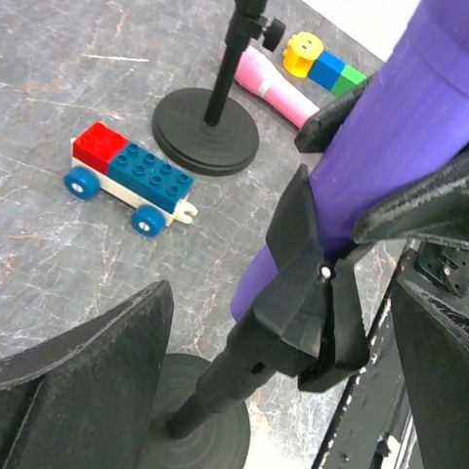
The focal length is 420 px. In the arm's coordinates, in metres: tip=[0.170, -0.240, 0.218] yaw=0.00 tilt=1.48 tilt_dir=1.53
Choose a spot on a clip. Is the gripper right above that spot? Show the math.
Clip: at (306, 293)
Going straight down, the gripper lands at: (281, 288)
Offset right in the picture ≈ 0.002 m
Offset up in the picture ≈ -0.009 m
Picture right, in the arm's axes = (cos(yaw), sin(yaw)) = (cos(0.00), sin(0.00)) = (1.000, 0.000)
Picture up, in the arm's axes = (-sin(yaw), cos(yaw)) = (0.000, 1.000)
Move = offset right × picture right + offset up × picture up = 0.002 × (1.000, 0.000) + (-0.009) × (0.000, 1.000) = (0.002, -0.009) m
Target = tip + move = (0.170, -0.240) + (0.002, -0.009) = (0.172, -0.249) m
Length of the move = √(0.002² + (-0.009)²) = 0.009 m
Lined up (within 0.02 m)? 0.009 < 0.02, so yes
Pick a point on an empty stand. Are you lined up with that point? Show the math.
Empty stand: at (203, 137)
Going straight down, the gripper lands at: (281, 288)
Offset right in the picture ≈ -0.013 m
Offset up in the picture ≈ 0.259 m
Picture right, in the arm's axes = (cos(yaw), sin(yaw)) = (cos(0.00), sin(0.00)) = (1.000, 0.000)
Picture up, in the arm's axes = (-sin(yaw), cos(yaw)) = (0.000, 1.000)
Move = offset right × picture right + offset up × picture up = -0.013 × (1.000, 0.000) + 0.259 × (0.000, 1.000) = (-0.013, 0.259) m
Target = tip + move = (0.170, -0.240) + (-0.013, 0.259) = (0.157, 0.019) m
Length of the move = √((-0.013)² + 0.259²) = 0.259 m
Lined up (within 0.02 m)? 0.259 ≥ 0.02, so no
